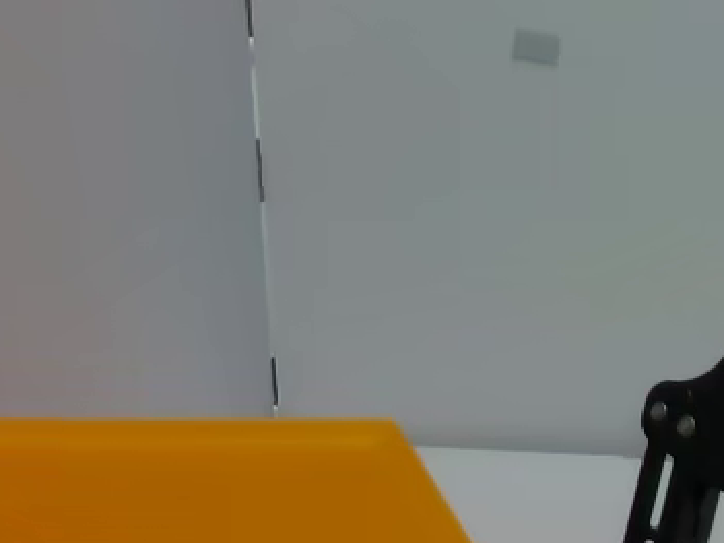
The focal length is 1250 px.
What's the depth to the yellow trash can at (172, 517)? Tell me briefly.
Answer: It's about 500 millimetres away.
Would the spot at pixel (522, 510) be more than 1700 millimetres from the camera in this shot? Return a boolean.
Answer: false
I need to know which of the spot at pixel (498, 368) and the spot at pixel (128, 449) is farther from the camera. Tell me briefly.
Answer: Probably the spot at pixel (498, 368).
